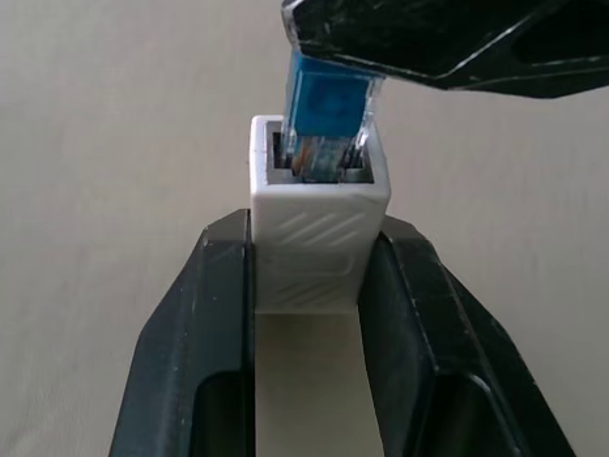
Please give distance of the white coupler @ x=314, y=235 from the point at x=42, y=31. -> 9.2 centimetres.
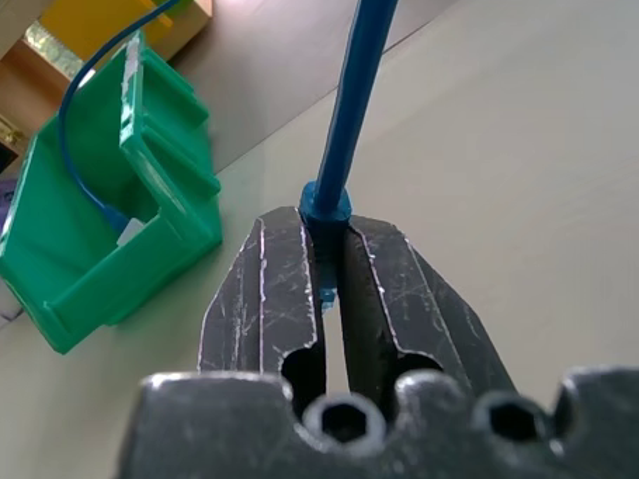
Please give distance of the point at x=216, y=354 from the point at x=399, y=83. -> 24.9 centimetres.
